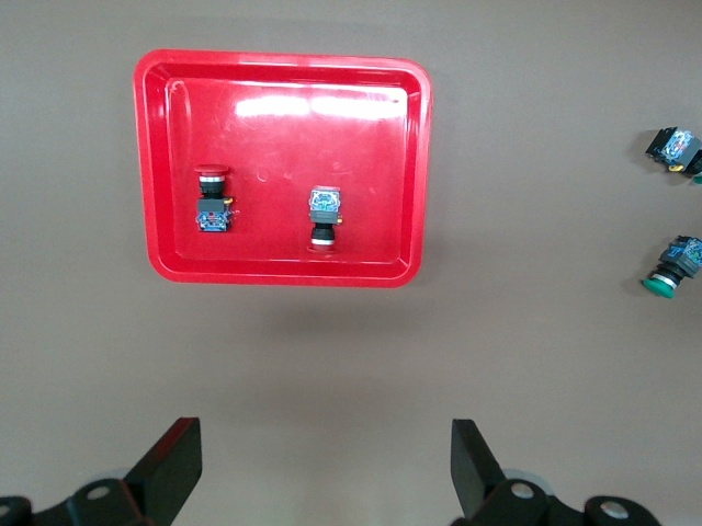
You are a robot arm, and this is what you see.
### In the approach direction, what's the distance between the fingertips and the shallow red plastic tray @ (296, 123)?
Roughly 36.0 cm.

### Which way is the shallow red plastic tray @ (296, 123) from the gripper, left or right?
Hmm, left.

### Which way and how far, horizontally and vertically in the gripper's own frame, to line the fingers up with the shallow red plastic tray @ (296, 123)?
It's 5.9 cm left and 20.4 cm up in the gripper's frame.

